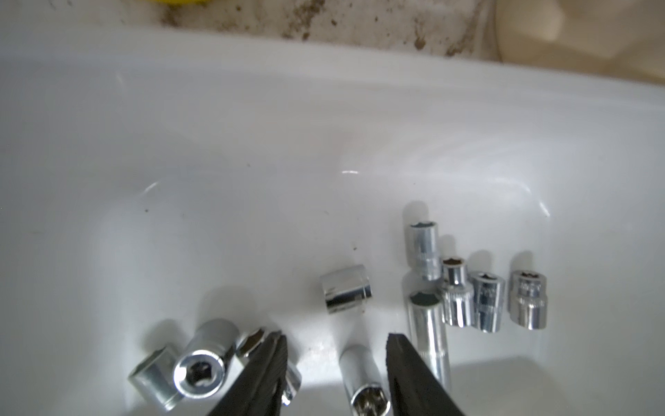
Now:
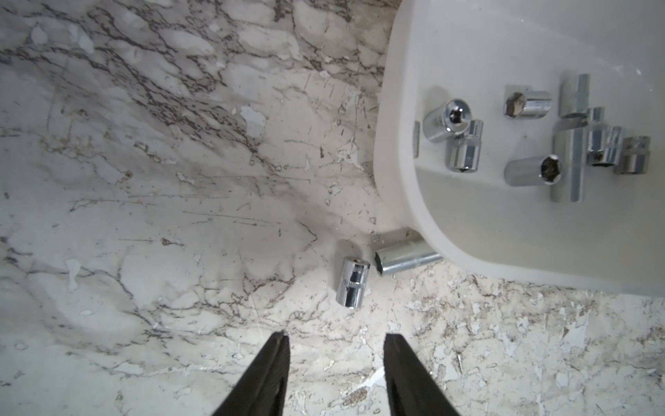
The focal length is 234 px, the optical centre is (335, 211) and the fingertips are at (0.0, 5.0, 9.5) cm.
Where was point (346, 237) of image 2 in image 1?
out of view
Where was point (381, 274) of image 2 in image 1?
out of view
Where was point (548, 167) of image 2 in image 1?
[370, 397]
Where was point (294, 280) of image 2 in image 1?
out of view
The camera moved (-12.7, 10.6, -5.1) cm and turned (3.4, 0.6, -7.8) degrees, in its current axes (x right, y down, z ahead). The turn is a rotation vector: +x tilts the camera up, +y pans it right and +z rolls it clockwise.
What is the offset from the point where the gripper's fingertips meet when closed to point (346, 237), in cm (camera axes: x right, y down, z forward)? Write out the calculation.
In image 1: out of view, so can't triangulate
Depth ≈ 15.1 cm
Right of the camera ≈ 0.7 cm
Down from the camera ≈ 1.5 cm
From the fingertips = (right, down, depth) − fingertips = (0.7, 1.5, 15.1) − (0.0, 5.0, 9.5) = (0.7, -3.5, 5.6) cm
If I closed now, would that point be between the fingertips? no
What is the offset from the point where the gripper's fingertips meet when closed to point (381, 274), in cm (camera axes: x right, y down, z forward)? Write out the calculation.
In image 1: out of view, so can't triangulate
Depth ≈ 14.4 cm
Right of the camera ≈ 2.8 cm
Down from the camera ≈ 3.6 cm
From the fingertips = (right, down, depth) − fingertips = (2.8, 3.6, 14.4) − (0.0, 5.0, 9.5) = (2.8, -1.4, 4.9) cm
If I closed now, would that point be between the fingertips? no
